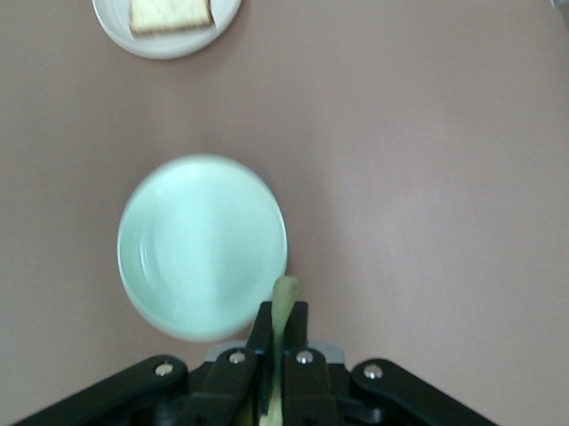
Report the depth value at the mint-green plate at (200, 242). The depth is 48.7 cm.
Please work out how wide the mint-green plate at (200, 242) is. I'd say 19.7 cm.
